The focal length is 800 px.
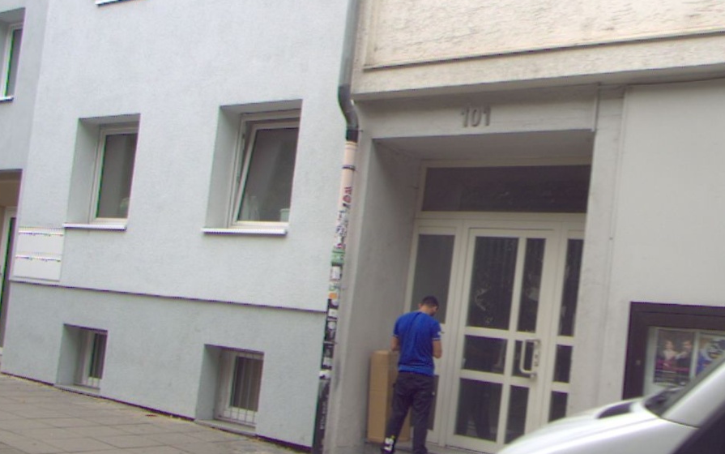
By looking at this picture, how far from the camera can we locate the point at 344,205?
25.7 feet

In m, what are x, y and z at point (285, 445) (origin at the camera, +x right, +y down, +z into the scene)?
(-0.81, 2.24, 8.55)

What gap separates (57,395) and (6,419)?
232 cm

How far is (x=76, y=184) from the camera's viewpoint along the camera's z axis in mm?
11716

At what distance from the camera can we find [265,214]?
973cm

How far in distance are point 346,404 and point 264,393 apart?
1379 mm

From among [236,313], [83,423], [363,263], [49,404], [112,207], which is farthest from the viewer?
[112,207]

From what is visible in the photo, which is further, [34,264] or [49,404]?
[34,264]

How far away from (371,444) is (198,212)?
356 cm

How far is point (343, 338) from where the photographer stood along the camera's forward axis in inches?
307

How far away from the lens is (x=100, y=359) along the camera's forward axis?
38.0ft

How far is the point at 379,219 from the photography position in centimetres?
804

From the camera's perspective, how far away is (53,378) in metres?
11.3

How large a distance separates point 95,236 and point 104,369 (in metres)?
1.69

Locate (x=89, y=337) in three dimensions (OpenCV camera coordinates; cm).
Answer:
(-364, 149, 1148)

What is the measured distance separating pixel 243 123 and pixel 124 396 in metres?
3.52

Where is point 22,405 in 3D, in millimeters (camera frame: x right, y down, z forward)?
(-3748, 1958, 9514)

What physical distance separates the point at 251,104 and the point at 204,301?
223cm

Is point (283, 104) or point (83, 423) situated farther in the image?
point (283, 104)

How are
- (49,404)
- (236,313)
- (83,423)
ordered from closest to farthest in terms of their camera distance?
(83,423), (236,313), (49,404)

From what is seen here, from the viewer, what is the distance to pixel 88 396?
10.7 m

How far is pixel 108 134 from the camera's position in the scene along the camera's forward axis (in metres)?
11.9

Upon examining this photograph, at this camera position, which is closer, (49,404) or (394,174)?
(394,174)
